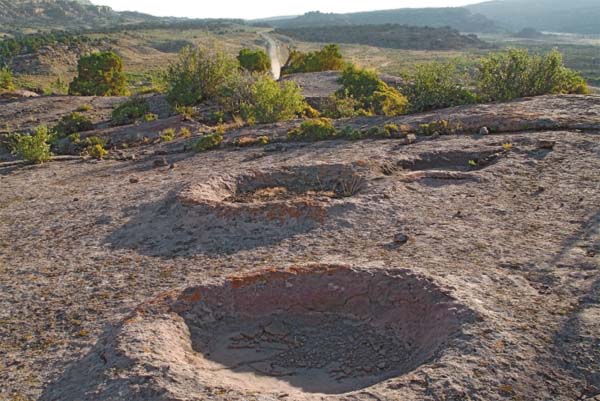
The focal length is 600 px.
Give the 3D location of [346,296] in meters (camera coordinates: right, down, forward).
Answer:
(0.51, 1.05, 6.55)

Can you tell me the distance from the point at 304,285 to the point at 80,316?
8.15ft

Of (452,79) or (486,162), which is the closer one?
(486,162)

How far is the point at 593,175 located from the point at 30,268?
26.7 feet

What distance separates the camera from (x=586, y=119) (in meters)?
11.4

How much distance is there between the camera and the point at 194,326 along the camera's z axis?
6.32m

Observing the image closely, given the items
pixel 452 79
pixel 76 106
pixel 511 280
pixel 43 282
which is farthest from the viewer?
pixel 76 106

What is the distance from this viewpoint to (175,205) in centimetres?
932

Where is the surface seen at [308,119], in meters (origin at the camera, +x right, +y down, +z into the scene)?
(0.21, -2.05, 15.18)

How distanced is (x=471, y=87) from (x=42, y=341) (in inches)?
504

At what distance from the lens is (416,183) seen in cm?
947

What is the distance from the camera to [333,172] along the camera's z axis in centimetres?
1024

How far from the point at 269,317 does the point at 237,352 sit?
0.62 metres

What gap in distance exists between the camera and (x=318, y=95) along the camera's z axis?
2208cm

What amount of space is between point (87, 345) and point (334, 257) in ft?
9.67

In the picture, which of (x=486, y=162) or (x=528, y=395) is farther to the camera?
(x=486, y=162)

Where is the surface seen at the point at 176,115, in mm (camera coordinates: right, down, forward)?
(-3863, -2659, 18797)

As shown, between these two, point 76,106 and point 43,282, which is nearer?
point 43,282

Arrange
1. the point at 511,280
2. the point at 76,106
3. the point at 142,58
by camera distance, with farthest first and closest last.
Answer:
1. the point at 142,58
2. the point at 76,106
3. the point at 511,280

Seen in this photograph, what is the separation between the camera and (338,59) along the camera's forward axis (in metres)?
31.3

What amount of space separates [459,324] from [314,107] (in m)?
15.7

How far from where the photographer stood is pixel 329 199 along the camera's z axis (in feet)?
29.2

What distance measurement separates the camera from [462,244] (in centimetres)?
734
